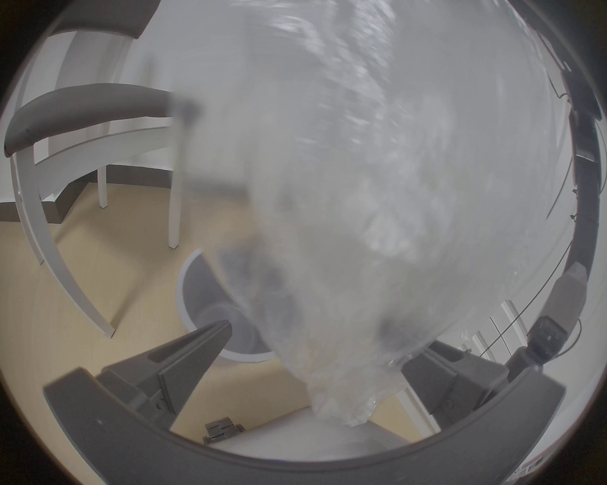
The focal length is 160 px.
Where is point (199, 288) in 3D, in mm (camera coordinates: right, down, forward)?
(-217, 96, 303)

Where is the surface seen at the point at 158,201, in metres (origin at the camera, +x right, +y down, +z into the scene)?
(-0.618, -0.179, 0.546)

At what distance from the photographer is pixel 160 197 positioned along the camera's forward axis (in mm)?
568

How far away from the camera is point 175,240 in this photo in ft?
1.477

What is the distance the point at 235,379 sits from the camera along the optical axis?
30.8 cm

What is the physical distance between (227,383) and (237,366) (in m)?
0.053

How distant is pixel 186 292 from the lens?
0.224 metres

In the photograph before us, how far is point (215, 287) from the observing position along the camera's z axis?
1.189 ft

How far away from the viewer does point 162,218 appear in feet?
1.680

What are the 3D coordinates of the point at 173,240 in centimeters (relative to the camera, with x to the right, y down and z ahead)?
(-41.9, -0.8, 44.5)

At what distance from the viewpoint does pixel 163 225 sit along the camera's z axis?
494 mm

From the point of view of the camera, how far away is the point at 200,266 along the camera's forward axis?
10.48 inches

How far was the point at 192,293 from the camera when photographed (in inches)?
10.55

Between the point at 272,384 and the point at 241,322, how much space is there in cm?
19.0
